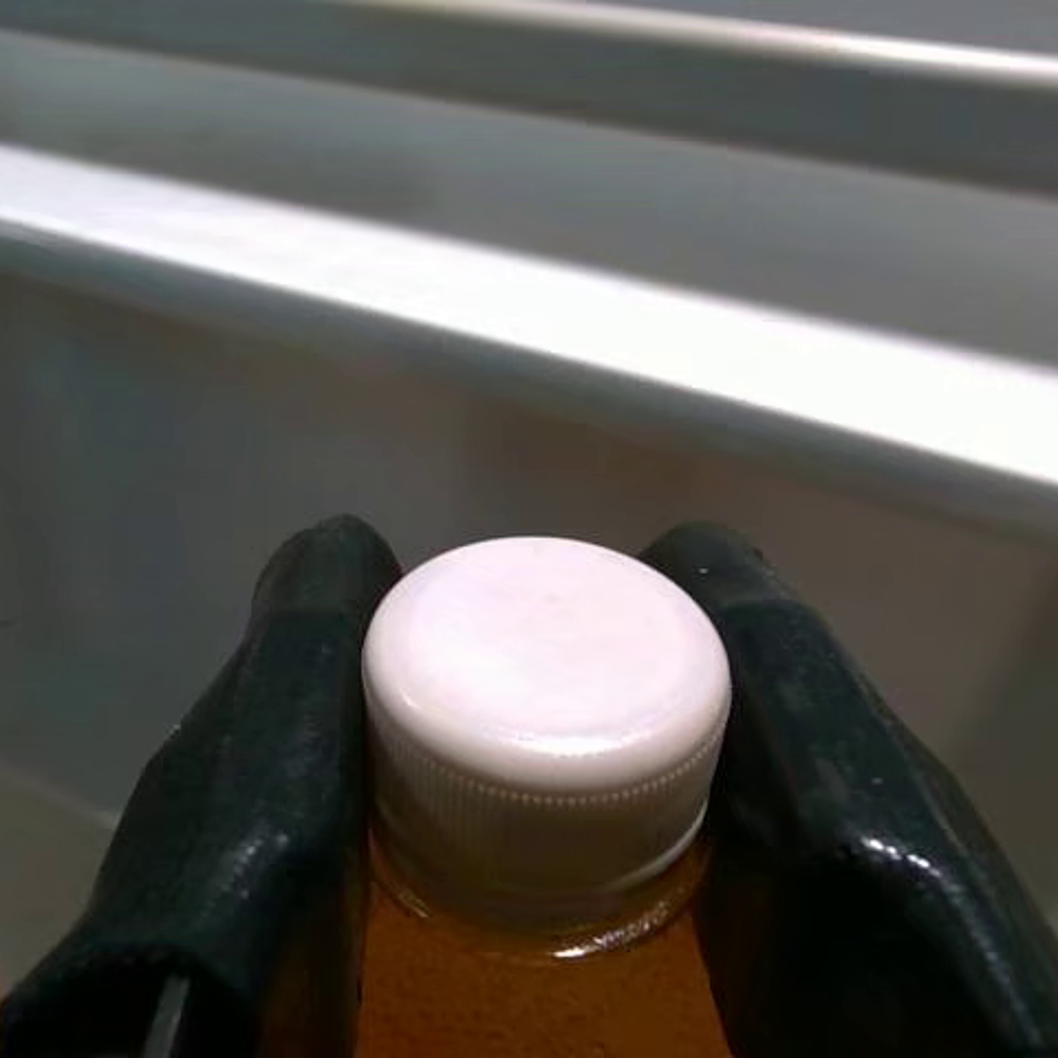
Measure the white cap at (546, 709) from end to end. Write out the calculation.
True size ≈ 3.2 cm
Edges: (546, 538), (546, 929)
Size in the image = 929 − 538 = 391 px
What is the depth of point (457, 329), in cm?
14.0
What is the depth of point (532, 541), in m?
0.080
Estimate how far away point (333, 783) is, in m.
0.059
